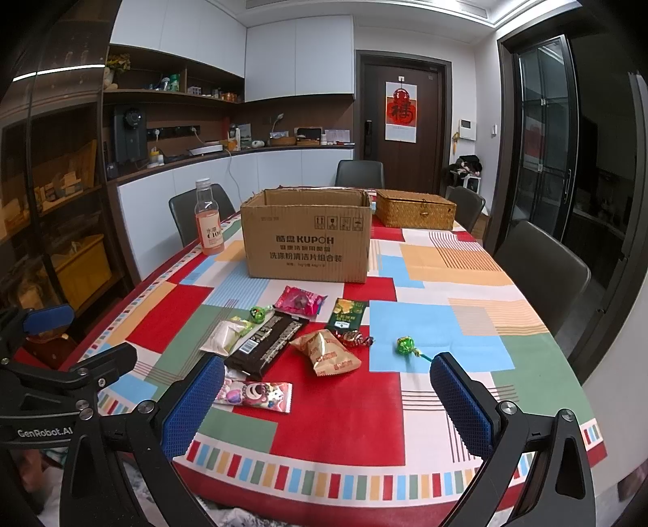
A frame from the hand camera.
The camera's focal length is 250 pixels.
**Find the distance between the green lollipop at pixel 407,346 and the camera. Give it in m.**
Roughly 0.308 m

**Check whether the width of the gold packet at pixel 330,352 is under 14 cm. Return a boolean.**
True

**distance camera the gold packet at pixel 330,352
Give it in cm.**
Roughly 28.1 cm

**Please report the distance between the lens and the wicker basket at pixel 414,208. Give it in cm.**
Roughly 72.8 cm

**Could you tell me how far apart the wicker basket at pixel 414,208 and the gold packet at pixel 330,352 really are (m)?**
Roughly 0.604 m

